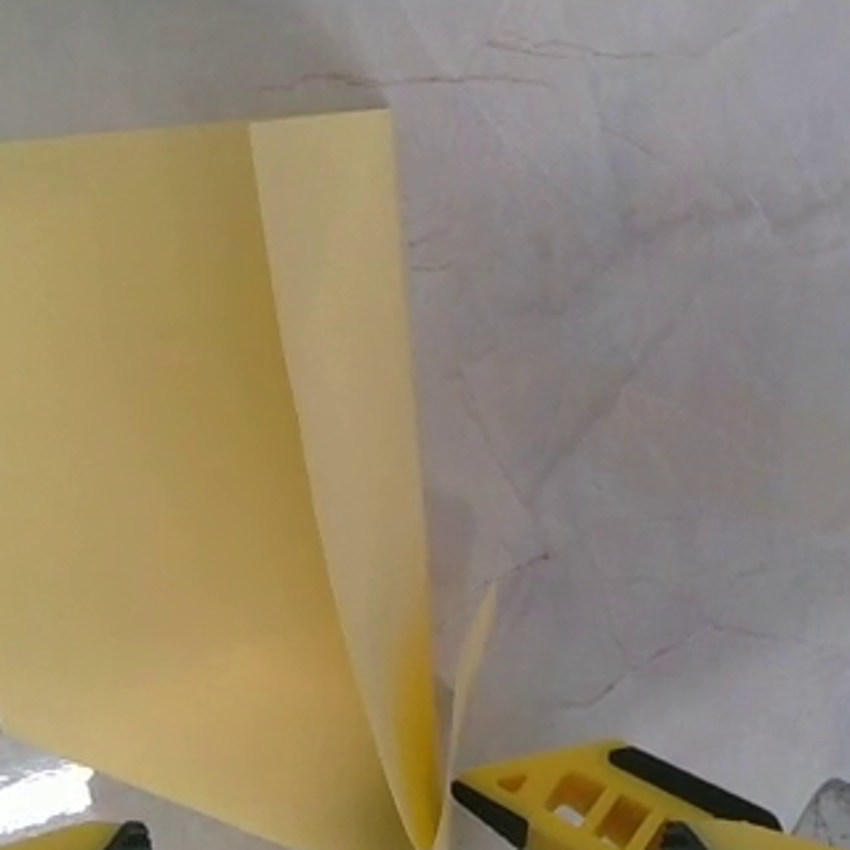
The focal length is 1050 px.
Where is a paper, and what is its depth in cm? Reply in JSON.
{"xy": [158, 329], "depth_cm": 17.9}
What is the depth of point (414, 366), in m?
0.218
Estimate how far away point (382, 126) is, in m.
0.199
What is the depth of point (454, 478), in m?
0.233
